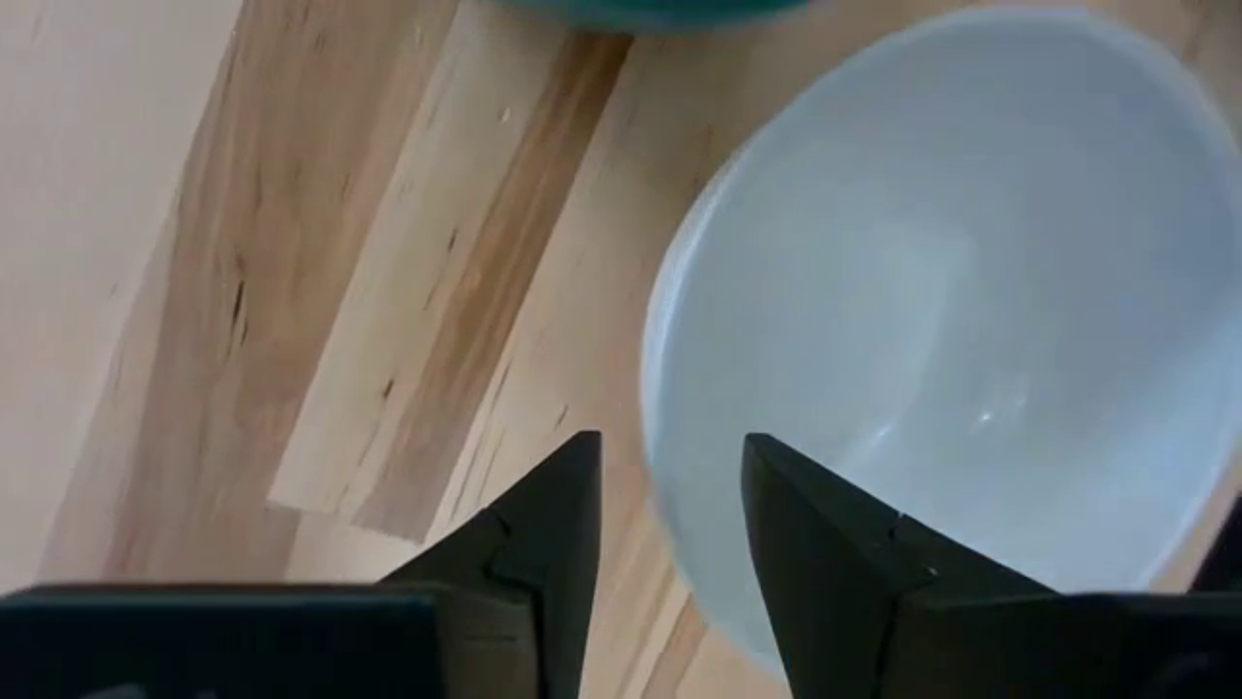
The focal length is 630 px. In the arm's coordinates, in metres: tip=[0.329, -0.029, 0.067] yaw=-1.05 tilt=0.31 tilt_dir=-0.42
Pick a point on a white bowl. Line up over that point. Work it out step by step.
White bowl: pixel (946, 309)
Going straight down, the gripper lands at: (591, 375)
Error right in the picture ≈ 0.099 m
Error up in the picture ≈ 0.019 m
Picture right, in the arm's axes = (cos(yaw), sin(yaw)) = (cos(-1.05), sin(-1.05)) = (0.498, -0.867)
Picture up, in the arm's axes = (-sin(yaw), cos(yaw)) = (0.867, 0.498)
Move = error right × picture right + error up × picture up = 0.099 × (0.498, -0.867) + 0.019 × (0.867, 0.498) = (0.066, -0.076) m
Target = tip + move = (0.329, -0.029) + (0.066, -0.076) = (0.395, -0.105) m
Length of the move = √(0.066² + (-0.076)²) = 0.101 m
Lined up before moving (within 0.02 m)? 0.101 ≥ 0.02, so no
